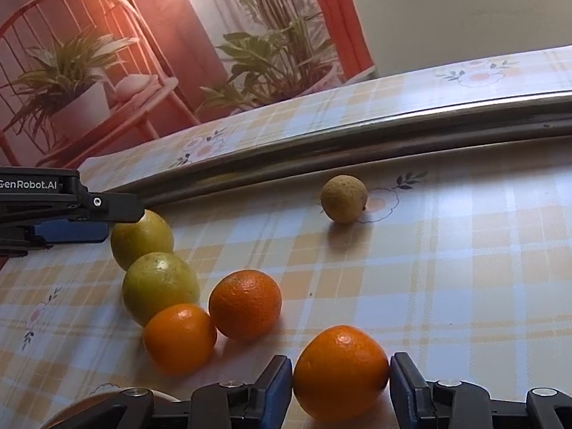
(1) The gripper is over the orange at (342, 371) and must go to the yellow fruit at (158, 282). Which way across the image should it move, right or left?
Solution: left
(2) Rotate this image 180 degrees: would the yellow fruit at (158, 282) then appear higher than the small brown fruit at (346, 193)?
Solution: yes
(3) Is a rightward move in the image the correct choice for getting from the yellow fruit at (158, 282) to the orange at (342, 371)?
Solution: yes
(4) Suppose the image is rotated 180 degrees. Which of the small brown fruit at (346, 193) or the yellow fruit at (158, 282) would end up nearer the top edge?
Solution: the yellow fruit
